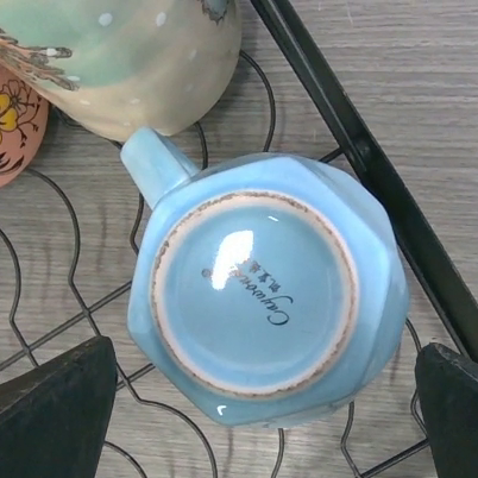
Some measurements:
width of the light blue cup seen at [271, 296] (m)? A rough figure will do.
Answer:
0.06
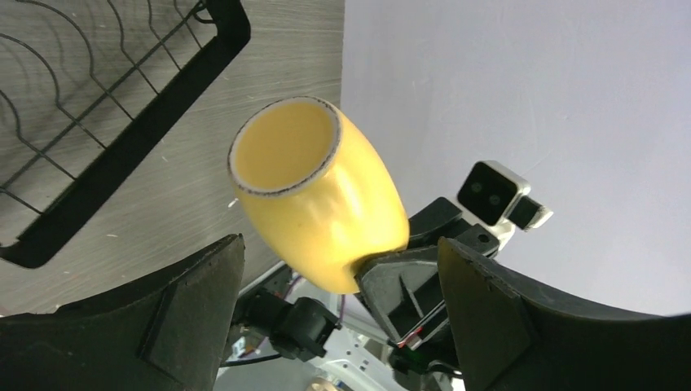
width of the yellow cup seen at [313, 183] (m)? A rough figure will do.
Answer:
0.09
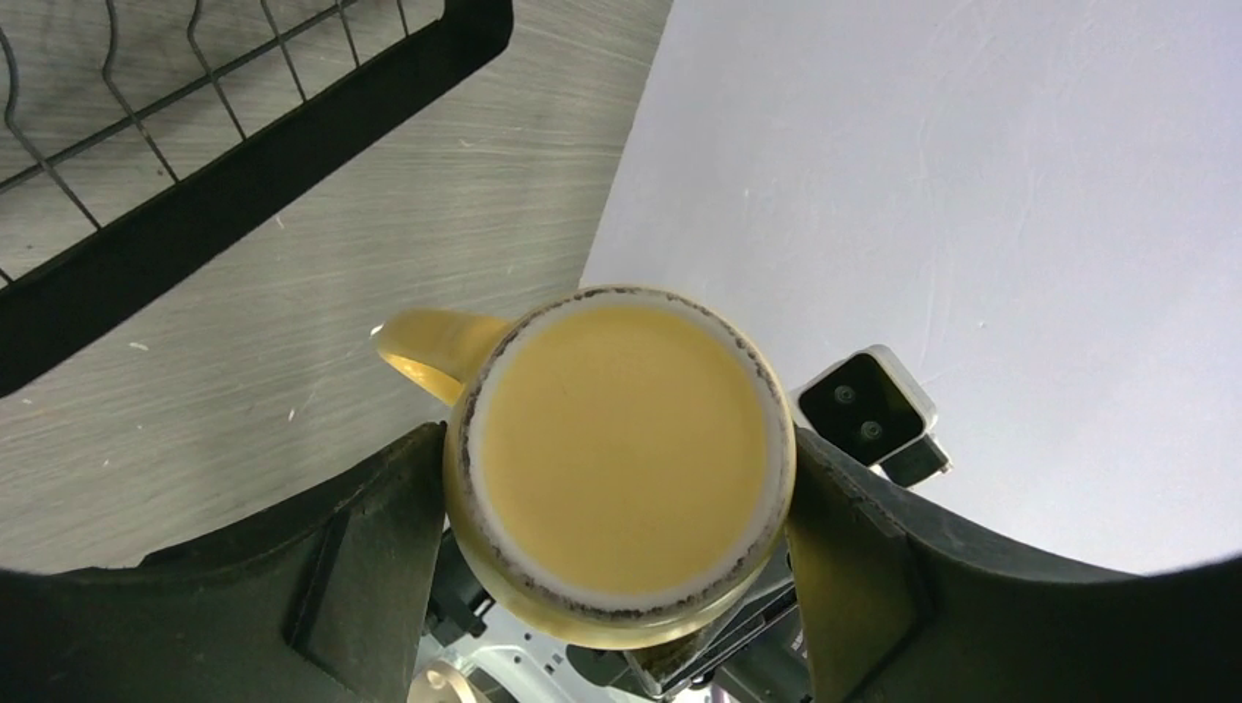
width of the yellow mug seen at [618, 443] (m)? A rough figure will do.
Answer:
0.07
